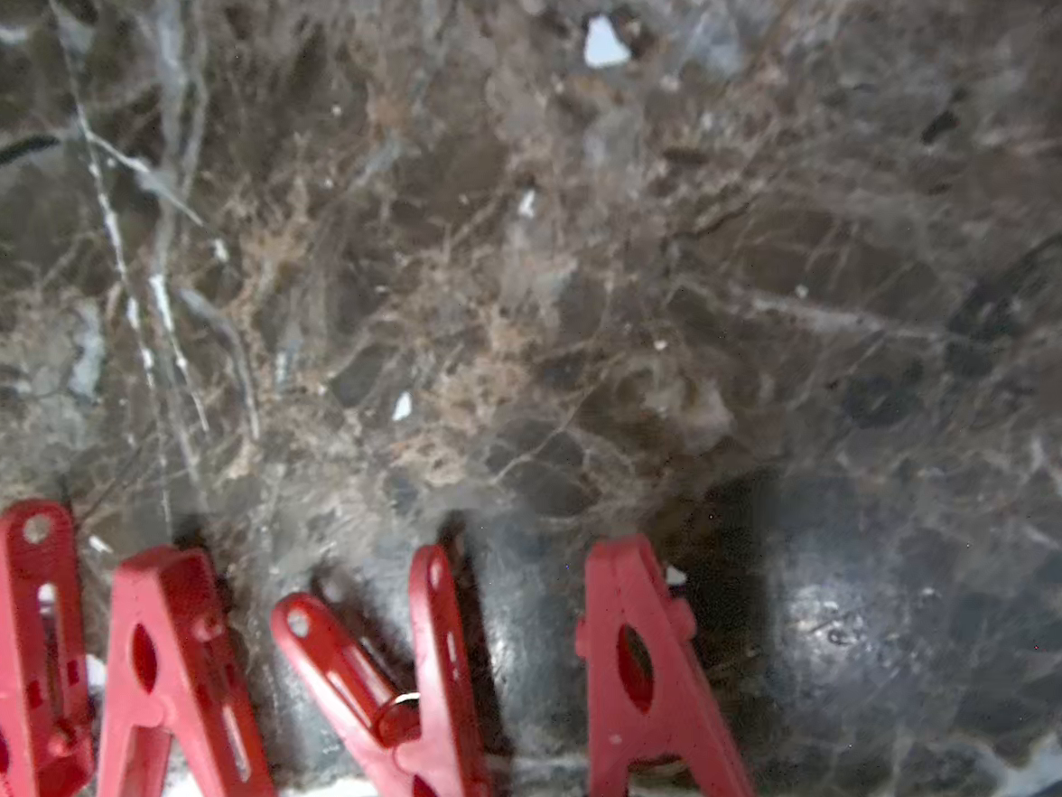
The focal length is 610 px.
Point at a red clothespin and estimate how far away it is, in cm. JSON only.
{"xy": [651, 707], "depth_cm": 8.3}
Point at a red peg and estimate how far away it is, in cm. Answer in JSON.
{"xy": [176, 689], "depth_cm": 10.5}
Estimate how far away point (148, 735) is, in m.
0.113
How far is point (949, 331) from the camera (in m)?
0.096
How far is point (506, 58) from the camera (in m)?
0.093
